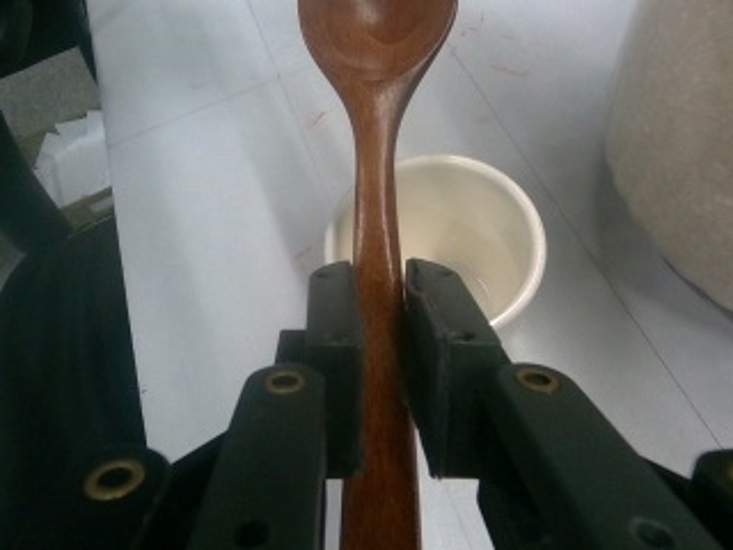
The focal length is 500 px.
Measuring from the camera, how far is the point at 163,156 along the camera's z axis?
0.266 metres

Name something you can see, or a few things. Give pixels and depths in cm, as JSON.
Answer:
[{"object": "small white cup", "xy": [459, 234], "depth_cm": 19.0}, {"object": "brown wooden spoon", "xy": [379, 138], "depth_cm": 10.8}]

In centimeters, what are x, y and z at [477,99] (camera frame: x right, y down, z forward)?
(5.6, -8.9, 25.5)

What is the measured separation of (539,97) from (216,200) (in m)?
0.169

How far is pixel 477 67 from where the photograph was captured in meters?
0.264

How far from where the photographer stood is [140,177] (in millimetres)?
262

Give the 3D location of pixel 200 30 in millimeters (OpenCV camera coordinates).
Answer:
(-104, -153, 305)

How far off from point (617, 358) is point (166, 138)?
0.245 meters

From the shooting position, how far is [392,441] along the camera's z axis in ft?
0.280

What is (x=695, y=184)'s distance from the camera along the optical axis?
152 millimetres

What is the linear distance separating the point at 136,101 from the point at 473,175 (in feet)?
0.736

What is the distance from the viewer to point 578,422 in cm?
6.2

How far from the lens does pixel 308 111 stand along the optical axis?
0.876 feet

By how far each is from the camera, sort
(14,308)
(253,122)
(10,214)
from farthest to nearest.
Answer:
(10,214), (14,308), (253,122)

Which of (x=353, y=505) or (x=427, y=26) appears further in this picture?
(x=427, y=26)

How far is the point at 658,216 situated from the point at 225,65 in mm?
240

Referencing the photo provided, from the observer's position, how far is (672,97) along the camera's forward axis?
14.7 cm

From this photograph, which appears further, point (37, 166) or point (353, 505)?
point (37, 166)
